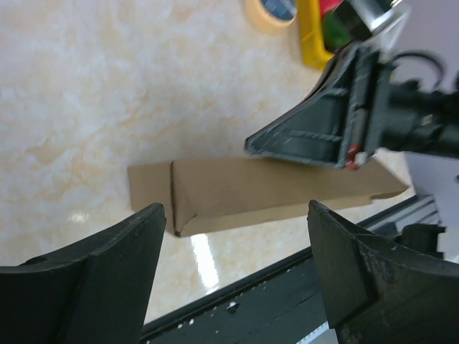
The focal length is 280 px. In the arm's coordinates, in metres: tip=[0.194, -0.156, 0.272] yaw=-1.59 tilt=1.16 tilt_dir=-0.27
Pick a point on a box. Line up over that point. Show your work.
Box: pixel (208, 195)
Spot straight below the gripper: (199, 214)
Error right in the picture ≈ 0.011 m
Error up in the picture ≈ 0.015 m
Picture right, in the arm's axes = (cos(yaw), sin(yaw)) = (cos(-1.59), sin(-1.59)) = (-0.019, -1.000)
Picture up, in the arm's axes = (-sin(yaw), cos(yaw)) = (1.000, -0.019)
Move = error right × picture right + error up × picture up = 0.011 × (-0.019, -1.000) + 0.015 × (1.000, -0.019) = (0.015, -0.011) m
New position = tip + move = (0.194, -0.156) + (0.015, -0.011) = (0.209, -0.167) m
Length of the move = √(0.015² + (-0.011)²) = 0.019 m
Lined up before moving (within 0.02 m)? 0.019 < 0.02, so yes
